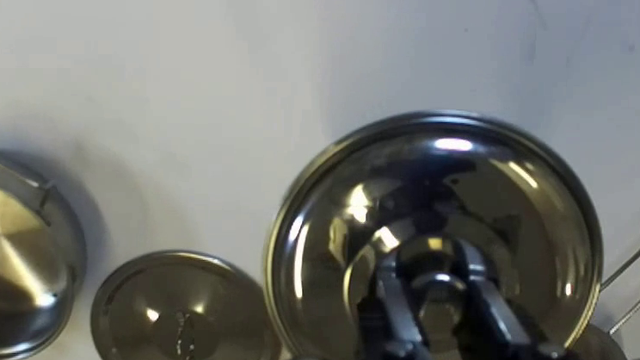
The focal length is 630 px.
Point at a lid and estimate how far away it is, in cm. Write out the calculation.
Position in the image: (431, 177)
Endpoints: (266, 252), (595, 217)
Apparent span = √((595 - 266)² + (252 - 217)²) = 331 px
True span ≈ 10.0 cm
Distance from the camera = focal length × true span / apparent span = 630 × 10.0 / 331 = 19.0 cm
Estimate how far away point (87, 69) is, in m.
0.267
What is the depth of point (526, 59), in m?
0.245
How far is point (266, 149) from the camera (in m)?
0.276
